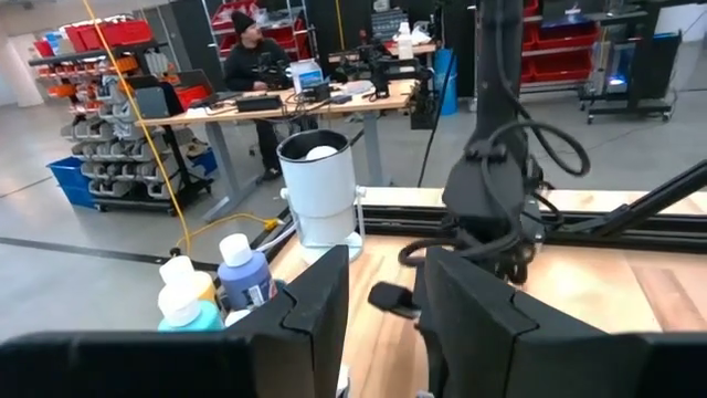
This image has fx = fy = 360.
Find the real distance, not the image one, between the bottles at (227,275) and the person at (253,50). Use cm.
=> 251.6 cm
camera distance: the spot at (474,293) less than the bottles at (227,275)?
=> yes
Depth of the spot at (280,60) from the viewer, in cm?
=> 252.9 cm
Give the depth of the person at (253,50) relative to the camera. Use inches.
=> 99.0 in
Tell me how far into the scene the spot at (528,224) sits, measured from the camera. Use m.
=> 0.553 m
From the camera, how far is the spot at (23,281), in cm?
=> 227.7 cm
